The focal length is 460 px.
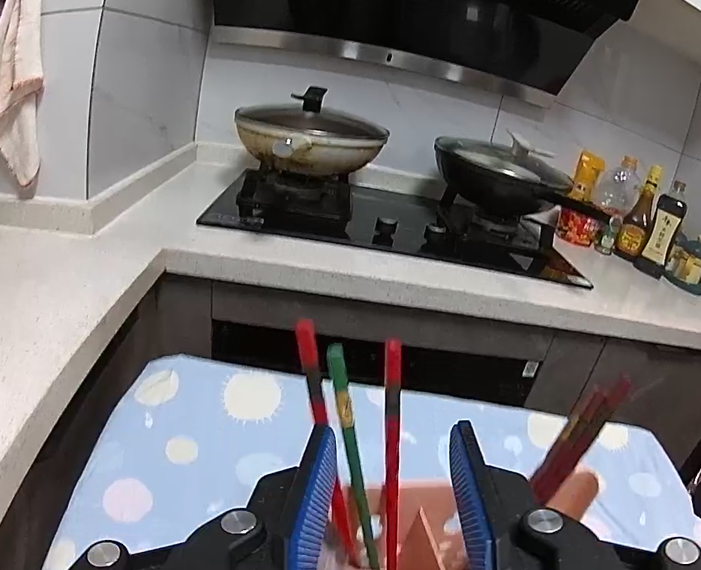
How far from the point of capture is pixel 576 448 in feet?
0.784

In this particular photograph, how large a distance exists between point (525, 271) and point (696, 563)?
827 millimetres

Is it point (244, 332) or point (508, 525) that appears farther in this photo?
point (244, 332)

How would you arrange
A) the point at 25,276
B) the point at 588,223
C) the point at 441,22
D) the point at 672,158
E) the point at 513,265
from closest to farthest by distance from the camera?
1. the point at 25,276
2. the point at 513,265
3. the point at 441,22
4. the point at 588,223
5. the point at 672,158

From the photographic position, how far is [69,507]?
31.2cm

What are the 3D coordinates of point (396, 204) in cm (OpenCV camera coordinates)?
(10.8, -19.1, 107.7)

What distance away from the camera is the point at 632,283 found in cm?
94.9

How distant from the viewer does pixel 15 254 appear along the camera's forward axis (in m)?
0.561

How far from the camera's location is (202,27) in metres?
0.970

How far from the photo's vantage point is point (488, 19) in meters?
0.909

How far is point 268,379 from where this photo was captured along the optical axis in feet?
1.625

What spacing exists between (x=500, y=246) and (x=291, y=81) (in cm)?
67.5

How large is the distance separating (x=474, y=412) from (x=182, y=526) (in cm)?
34.1

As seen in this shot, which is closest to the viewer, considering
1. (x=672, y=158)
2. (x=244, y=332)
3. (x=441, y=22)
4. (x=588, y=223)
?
(x=244, y=332)

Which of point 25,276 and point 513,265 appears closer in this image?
point 25,276

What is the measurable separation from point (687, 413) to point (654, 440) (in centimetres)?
54.6

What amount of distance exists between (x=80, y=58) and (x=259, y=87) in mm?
622

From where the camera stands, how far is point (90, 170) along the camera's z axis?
24.78 inches

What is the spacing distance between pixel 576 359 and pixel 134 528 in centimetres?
78.0

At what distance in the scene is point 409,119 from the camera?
116.0 cm

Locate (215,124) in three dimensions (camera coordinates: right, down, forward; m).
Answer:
(-0.367, -0.433, 1.156)

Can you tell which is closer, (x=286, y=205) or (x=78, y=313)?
(x=78, y=313)

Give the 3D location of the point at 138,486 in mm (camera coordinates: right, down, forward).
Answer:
(-192, 173, 350)
